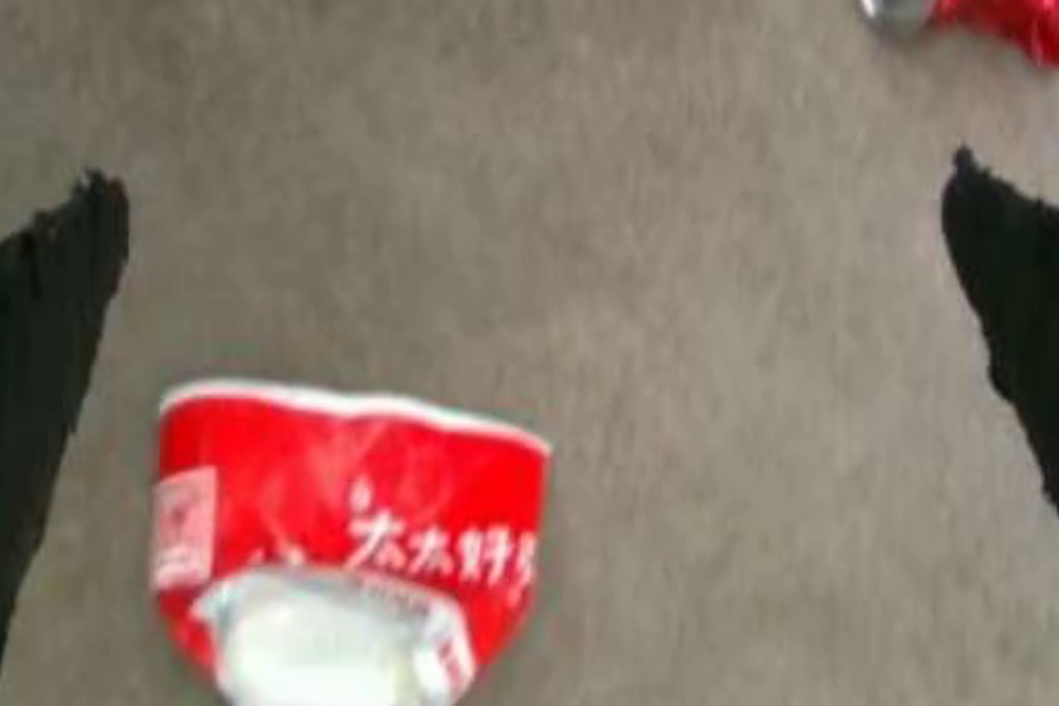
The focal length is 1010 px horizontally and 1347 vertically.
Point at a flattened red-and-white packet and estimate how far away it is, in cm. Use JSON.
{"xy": [345, 580], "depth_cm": 37.3}
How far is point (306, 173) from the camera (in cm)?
45.9
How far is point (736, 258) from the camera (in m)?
0.477
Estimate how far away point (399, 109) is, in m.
0.476
